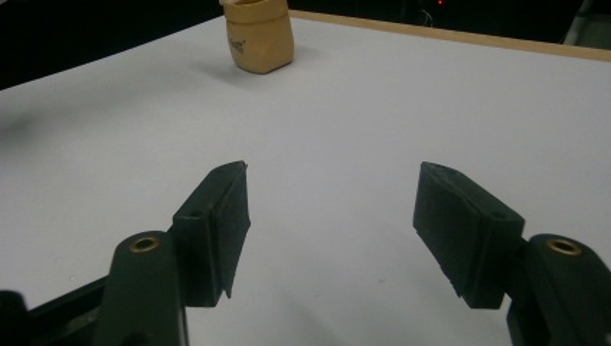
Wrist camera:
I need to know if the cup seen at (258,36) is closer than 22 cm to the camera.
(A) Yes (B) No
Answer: (B) No
